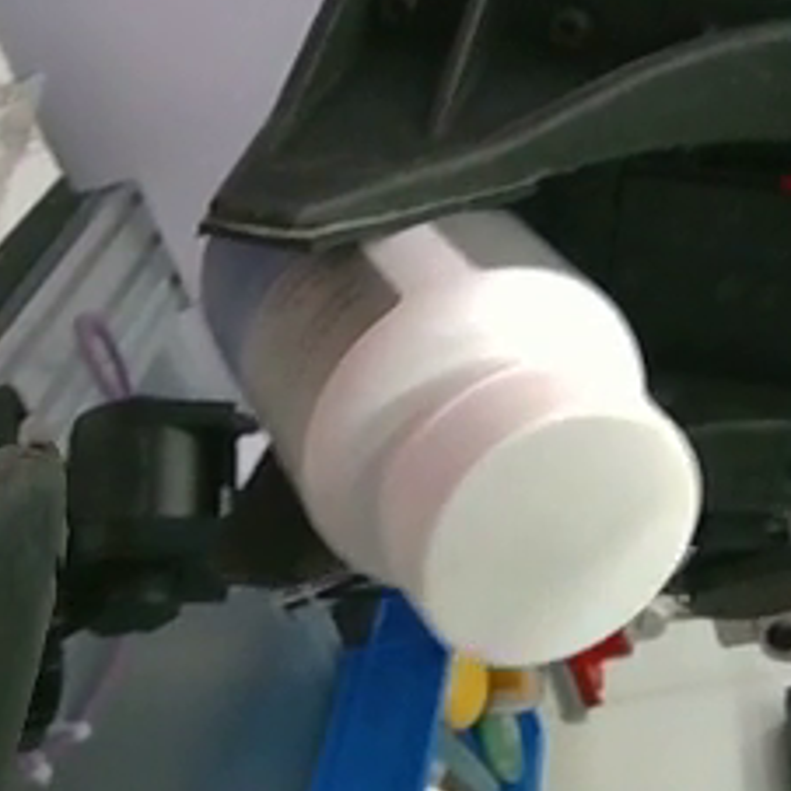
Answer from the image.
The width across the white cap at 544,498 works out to 3.7cm.
